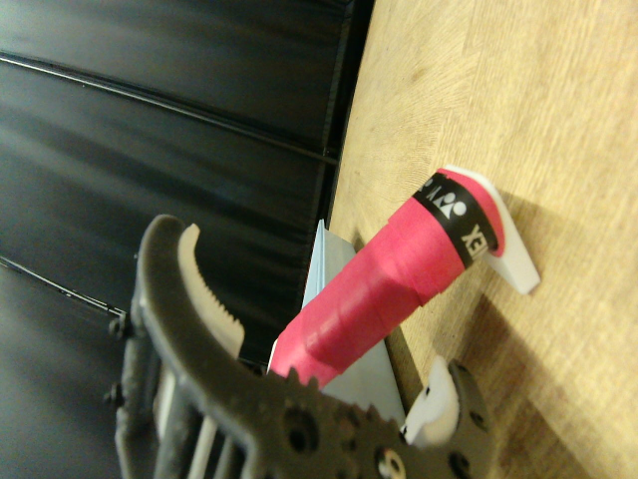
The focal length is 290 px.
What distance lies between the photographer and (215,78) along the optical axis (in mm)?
701

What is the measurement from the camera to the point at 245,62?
0.69 m

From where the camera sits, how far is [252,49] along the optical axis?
68.0 cm

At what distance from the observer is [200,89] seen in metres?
0.71

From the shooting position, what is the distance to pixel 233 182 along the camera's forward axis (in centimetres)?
76.3

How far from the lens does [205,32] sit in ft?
2.22

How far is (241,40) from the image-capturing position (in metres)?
0.68

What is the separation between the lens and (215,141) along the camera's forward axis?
737mm

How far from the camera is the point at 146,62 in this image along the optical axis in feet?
2.30

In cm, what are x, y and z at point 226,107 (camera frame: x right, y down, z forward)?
(-18.6, -26.4, 71.5)

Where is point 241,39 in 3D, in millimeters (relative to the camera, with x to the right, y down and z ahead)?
(-141, -407, 675)

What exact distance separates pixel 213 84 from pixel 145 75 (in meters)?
0.17

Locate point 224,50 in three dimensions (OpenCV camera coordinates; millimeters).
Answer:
(-183, -386, 684)
